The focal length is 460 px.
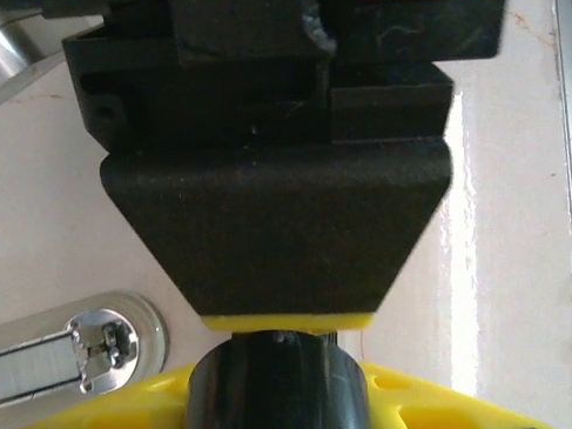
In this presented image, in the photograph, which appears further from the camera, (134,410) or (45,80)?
(45,80)

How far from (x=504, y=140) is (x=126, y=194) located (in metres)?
0.151

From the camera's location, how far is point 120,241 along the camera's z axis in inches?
6.54

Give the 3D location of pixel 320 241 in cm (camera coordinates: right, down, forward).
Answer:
(0.5, 0.4, 7.5)

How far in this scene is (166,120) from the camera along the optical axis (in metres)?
0.060

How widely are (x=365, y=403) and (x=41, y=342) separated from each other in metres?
0.103

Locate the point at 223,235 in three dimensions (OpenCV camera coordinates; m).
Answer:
(-0.010, 0.003, 0.075)

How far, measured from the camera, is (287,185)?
6.2 cm

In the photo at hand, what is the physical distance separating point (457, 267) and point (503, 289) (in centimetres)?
1.8

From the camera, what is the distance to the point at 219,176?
0.200 ft

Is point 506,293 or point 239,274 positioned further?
point 506,293

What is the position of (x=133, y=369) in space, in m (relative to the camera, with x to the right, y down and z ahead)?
(-0.052, 0.052, 0.154)

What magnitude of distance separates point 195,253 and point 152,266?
0.306ft

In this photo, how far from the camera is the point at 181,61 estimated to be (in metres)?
0.053

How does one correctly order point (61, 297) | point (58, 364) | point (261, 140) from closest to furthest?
1. point (261, 140)
2. point (58, 364)
3. point (61, 297)

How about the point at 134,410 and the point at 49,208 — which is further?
the point at 49,208

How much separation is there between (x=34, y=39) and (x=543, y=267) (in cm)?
17.1

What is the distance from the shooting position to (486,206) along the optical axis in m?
0.171

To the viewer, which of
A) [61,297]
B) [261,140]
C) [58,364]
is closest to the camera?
[261,140]

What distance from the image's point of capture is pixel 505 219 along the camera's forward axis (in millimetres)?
170

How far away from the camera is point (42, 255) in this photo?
0.541 feet

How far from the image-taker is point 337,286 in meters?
0.083

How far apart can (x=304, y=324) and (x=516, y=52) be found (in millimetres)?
149
